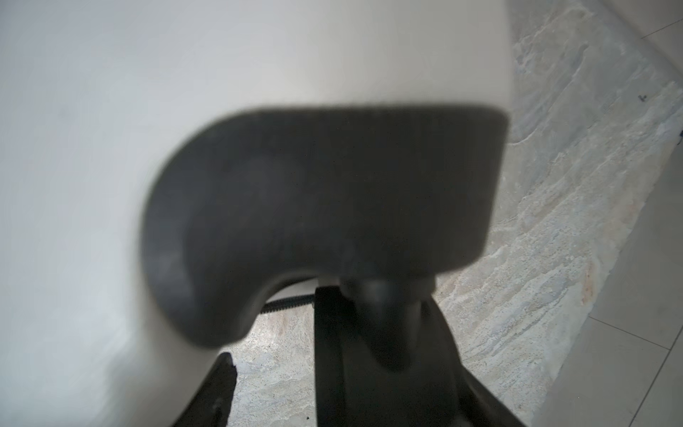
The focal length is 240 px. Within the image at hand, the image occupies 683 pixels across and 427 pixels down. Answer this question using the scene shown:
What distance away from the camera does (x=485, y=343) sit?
1.040ft

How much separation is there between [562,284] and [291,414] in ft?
1.279

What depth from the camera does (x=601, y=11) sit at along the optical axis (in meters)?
0.280

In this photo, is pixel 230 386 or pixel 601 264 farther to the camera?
pixel 601 264

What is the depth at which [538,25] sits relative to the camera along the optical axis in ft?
0.887

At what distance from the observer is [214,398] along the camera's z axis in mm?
77

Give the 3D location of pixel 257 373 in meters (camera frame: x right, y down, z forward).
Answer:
(-0.082, 0.153, 0.275)

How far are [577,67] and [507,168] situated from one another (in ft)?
0.446

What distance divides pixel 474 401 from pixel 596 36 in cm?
43.3

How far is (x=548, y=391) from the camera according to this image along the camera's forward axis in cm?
34.6

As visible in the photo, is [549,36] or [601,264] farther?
[601,264]

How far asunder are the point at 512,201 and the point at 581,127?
12.1 cm

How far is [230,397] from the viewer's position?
0.292ft

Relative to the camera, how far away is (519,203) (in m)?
0.297

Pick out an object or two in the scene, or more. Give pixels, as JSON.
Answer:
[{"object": "wheel mount", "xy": [324, 207]}]

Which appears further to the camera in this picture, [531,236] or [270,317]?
[531,236]

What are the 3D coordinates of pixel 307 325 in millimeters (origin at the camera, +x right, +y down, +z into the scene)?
(-25, 103, 278)

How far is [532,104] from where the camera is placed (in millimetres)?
282
